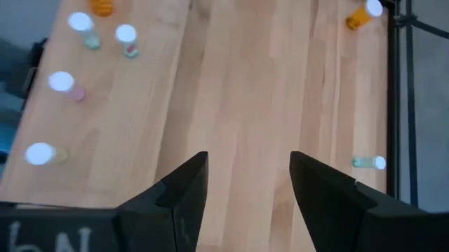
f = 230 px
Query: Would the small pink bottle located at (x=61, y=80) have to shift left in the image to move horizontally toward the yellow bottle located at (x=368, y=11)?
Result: no
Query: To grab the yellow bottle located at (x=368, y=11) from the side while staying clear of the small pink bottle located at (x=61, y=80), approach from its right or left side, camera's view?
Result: right
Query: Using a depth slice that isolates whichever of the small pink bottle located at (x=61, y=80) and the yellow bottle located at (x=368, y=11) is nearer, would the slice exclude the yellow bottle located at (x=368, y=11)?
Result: yes
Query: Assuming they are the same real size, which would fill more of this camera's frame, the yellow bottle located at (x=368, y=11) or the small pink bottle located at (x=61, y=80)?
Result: the small pink bottle
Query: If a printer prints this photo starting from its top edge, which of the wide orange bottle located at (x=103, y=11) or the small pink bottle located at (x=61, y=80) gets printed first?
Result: the wide orange bottle
